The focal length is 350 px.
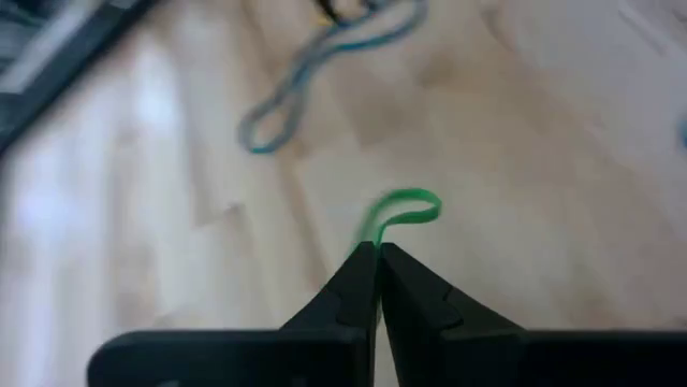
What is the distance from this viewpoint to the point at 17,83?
0.470 m

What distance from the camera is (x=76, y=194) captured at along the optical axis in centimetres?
33.7

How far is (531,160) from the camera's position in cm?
15.0

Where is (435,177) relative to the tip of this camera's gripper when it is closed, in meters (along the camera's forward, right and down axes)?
(0.059, 0.033, -0.028)

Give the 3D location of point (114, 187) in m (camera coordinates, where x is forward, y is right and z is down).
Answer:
(0.306, -0.206, -0.008)

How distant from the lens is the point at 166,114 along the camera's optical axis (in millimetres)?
298

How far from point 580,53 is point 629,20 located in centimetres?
2.1

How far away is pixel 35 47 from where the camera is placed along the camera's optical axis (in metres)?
0.482

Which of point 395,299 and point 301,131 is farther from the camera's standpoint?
point 301,131

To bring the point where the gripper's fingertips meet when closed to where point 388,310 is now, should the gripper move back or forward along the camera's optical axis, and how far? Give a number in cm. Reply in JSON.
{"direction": "back", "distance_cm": 1.9}

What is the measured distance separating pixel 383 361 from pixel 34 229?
399 mm

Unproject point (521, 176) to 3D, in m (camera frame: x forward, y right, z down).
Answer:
(0.150, 0.076, -0.009)

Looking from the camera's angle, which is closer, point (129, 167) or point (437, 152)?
point (437, 152)

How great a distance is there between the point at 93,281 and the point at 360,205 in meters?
0.244

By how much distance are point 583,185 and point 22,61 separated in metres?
0.685

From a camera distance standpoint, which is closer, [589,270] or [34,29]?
[589,270]

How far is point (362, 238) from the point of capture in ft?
0.584

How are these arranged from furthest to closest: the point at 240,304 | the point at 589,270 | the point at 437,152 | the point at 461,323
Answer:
the point at 240,304 > the point at 437,152 > the point at 589,270 > the point at 461,323

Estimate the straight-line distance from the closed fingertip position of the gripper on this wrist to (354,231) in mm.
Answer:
72

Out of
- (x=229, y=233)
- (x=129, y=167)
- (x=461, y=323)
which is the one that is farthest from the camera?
(x=129, y=167)

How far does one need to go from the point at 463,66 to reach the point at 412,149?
0.050 m

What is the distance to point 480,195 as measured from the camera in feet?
0.512

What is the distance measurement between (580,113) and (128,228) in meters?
0.312

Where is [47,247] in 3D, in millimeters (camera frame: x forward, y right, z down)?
(335, -291, 50)

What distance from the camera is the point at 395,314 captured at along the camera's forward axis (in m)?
0.083

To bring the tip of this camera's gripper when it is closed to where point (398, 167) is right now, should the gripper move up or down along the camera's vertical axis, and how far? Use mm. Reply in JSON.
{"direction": "up", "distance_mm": 34}

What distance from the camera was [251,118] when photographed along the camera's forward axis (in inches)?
9.62
